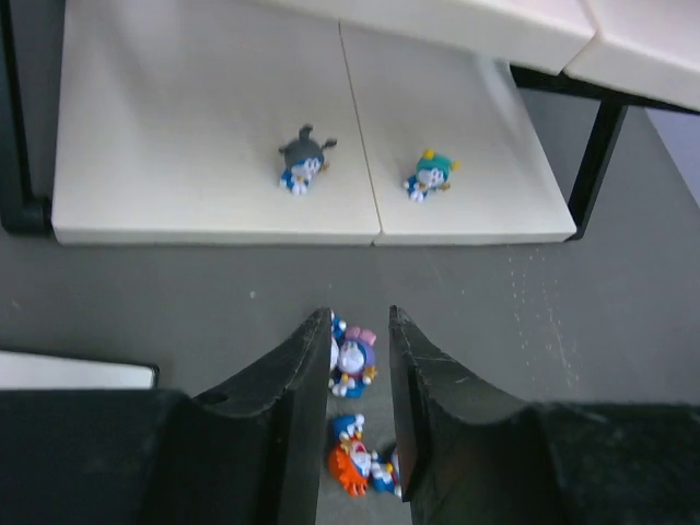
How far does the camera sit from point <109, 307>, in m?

0.277 m

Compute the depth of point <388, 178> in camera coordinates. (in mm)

380 mm

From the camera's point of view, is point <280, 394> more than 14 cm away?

no

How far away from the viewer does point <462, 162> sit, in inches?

16.8 in

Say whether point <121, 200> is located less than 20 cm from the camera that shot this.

no

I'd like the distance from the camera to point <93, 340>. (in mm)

267 mm

